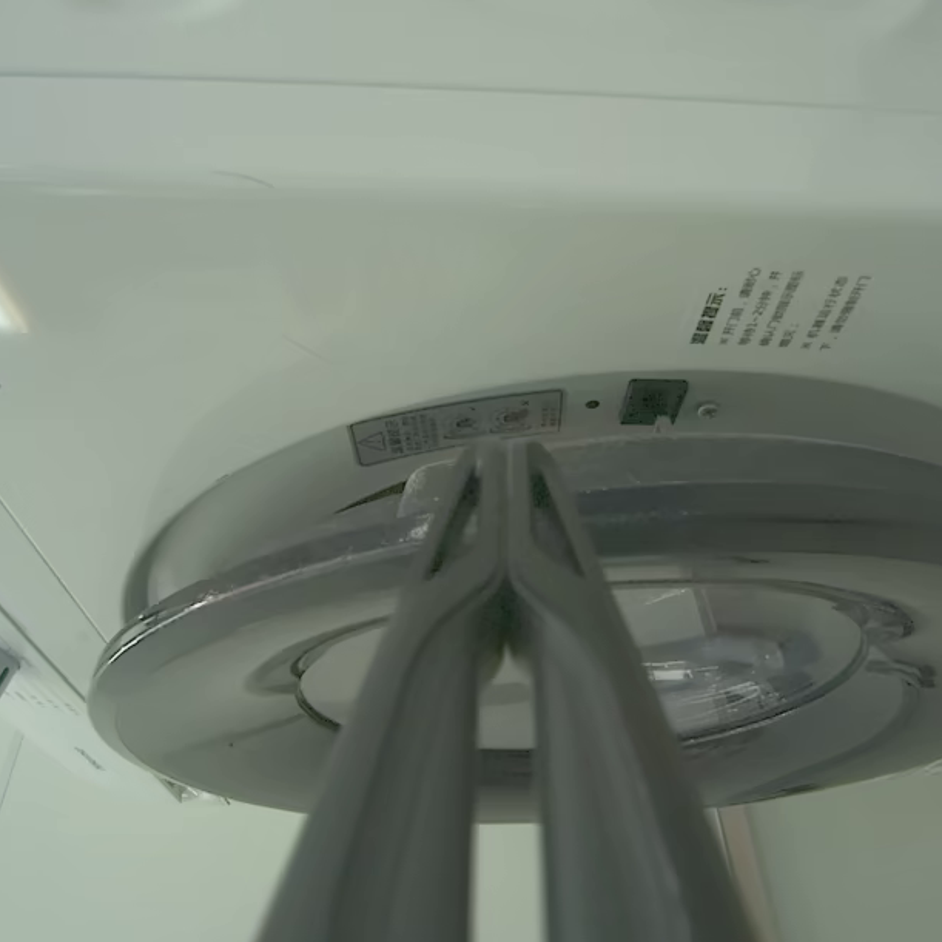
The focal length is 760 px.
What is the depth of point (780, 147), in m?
0.218
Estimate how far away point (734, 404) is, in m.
0.244
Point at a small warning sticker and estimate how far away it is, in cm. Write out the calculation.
Position in the image: (783, 307)
Endpoints: (697, 305), (857, 312)
Apparent size = sqrt((857 - 697)**2 + (312 - 305)**2) = 160 px
Real size ~ 4.7 cm
Distance = focal length * real size / apparent size = 760 * 4.7 / 160 = 22.3 cm
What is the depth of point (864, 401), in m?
0.240
